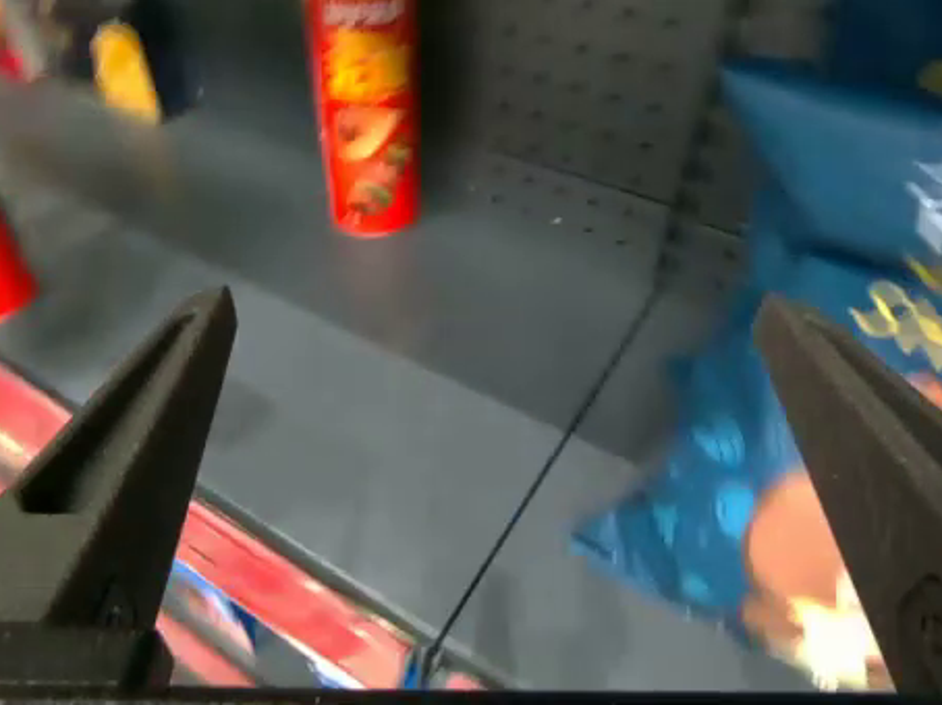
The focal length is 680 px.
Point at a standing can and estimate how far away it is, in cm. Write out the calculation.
Pixel: (362, 94)
Edge pixels: (316, 98), (417, 97)
Apparent span = √((417 - 316)² + (98 - 97)²) = 101 px
Real span ≈ 6.5 cm
Depth = focal length · real span / apparent span = 680 · 6.5 / 101 = 43.8 cm
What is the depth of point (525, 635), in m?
0.300
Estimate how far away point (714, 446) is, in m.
0.278
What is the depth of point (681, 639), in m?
0.297
